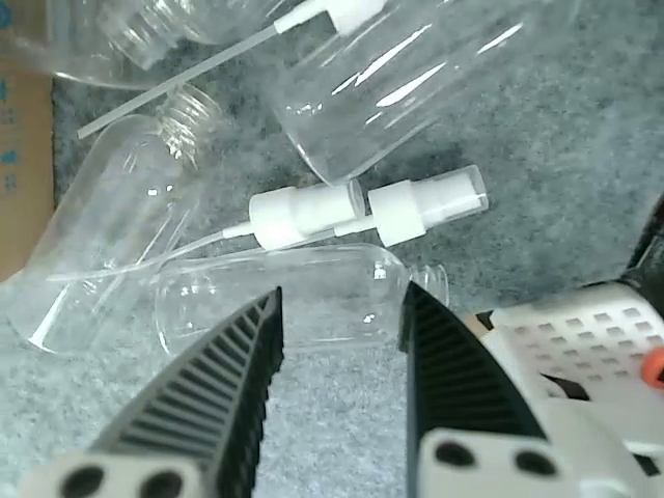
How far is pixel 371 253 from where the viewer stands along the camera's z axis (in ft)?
0.647

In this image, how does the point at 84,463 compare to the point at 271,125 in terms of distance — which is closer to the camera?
the point at 84,463

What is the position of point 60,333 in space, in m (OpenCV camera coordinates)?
(-0.131, 0.038, 0.228)

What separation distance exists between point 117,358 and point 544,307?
0.200 m

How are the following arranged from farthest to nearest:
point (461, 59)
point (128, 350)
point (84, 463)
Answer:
point (128, 350)
point (461, 59)
point (84, 463)

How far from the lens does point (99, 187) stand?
0.646ft

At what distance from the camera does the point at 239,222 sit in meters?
0.198

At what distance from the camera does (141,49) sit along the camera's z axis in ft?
0.560

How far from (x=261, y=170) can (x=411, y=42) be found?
73mm

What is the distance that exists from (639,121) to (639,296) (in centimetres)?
6.9

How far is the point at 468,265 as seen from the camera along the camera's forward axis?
19.8 centimetres

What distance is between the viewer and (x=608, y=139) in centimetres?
17.4

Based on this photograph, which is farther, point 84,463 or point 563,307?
point 563,307

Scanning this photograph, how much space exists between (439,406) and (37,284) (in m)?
0.206

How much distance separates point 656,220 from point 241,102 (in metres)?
0.169

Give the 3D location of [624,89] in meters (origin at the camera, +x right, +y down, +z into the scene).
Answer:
(0.104, -0.059, 0.167)

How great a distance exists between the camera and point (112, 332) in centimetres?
22.7

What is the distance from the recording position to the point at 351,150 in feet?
0.595

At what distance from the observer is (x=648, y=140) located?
174 mm

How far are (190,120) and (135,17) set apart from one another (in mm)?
38

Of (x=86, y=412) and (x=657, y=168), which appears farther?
(x=86, y=412)

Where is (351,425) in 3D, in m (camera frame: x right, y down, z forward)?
(0.010, 0.087, 0.239)

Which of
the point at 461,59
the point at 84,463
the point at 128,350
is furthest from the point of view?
the point at 128,350
